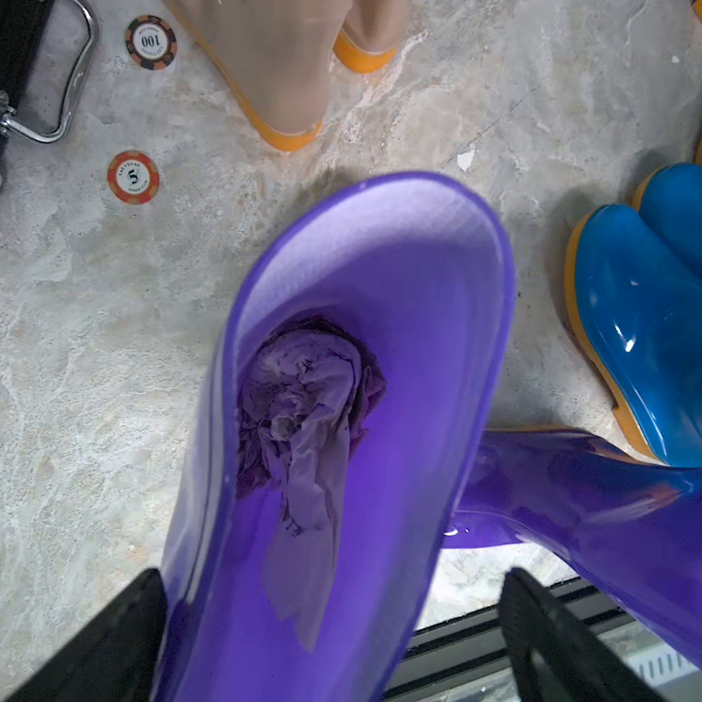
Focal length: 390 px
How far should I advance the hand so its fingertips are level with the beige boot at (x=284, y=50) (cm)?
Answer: About 22.4cm along the axis.
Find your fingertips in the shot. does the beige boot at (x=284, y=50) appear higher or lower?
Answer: The beige boot at (x=284, y=50) is higher in the shot.
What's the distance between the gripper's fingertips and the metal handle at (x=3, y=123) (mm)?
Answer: Looks like 377mm.
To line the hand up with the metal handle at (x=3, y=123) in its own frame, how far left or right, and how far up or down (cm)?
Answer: The gripper should go 24.3cm to the left and 10.2cm up.
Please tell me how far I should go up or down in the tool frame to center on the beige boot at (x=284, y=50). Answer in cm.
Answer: For the arm to point straight at the beige boot at (x=284, y=50), its up/down shift in gripper coordinates is 13.6cm up.
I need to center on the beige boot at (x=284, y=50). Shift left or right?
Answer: Confirmed: left.
